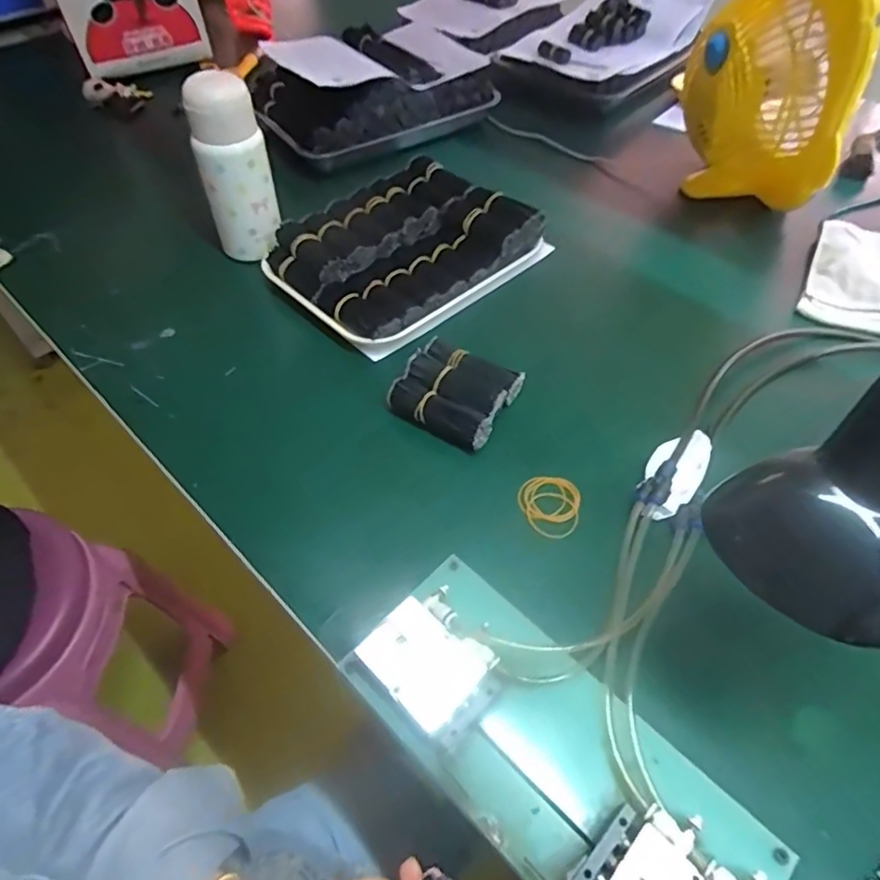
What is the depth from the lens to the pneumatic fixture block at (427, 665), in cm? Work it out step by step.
Edge pixels: (382, 620), (479, 716)
Real span parallel to the image plane: about 9.3 cm
Span in the image = sqrt((479 - 382)^2 + (716 - 620)^2) = 136 px
Focal length: about 580 px
Depth = focal length * real span / span in the image = 580 * 9.3 / 136 = 39.7 cm
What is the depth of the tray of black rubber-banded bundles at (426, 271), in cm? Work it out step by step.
Edge pixels: (261, 269), (553, 249)
Real span parallel to the image plane: about 34.8 cm
Span in the image = sqrt((553 - 261)^2 + (269 - 249)^2) = 293 px
Depth = focal length * real span / span in the image = 580 * 34.8 / 293 = 68.9 cm
